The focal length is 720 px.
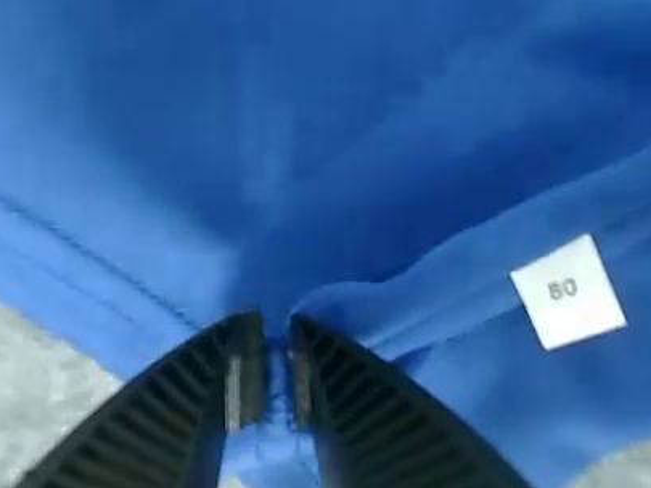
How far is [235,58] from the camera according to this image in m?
0.125

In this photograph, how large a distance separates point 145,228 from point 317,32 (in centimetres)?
4.8

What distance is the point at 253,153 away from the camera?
131 mm

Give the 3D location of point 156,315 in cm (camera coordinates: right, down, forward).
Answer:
(-3.3, 1.4, 14.0)

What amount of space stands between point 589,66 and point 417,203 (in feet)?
0.122

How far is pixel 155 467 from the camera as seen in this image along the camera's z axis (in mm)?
93

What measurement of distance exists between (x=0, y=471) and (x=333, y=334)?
0.304 ft

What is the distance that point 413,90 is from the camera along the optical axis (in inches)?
4.96

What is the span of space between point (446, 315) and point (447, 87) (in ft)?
0.134

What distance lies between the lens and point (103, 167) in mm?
132

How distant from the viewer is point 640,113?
0.404 ft

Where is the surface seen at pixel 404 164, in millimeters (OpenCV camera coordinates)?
(14, -14, 130)

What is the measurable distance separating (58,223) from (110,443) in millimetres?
54

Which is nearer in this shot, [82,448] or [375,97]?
[82,448]

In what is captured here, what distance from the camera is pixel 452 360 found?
0.139 metres

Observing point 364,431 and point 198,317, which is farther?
point 198,317

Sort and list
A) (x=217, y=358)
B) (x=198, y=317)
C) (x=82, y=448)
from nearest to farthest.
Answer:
(x=82, y=448)
(x=217, y=358)
(x=198, y=317)

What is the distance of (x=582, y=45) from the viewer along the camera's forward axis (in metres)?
0.122

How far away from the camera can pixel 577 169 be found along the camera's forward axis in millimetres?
127

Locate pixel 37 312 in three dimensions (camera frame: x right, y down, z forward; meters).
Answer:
(-0.059, 0.014, 0.148)

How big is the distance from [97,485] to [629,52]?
104mm

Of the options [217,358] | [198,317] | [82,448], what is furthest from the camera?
[198,317]

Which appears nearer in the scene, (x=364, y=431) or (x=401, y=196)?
(x=364, y=431)
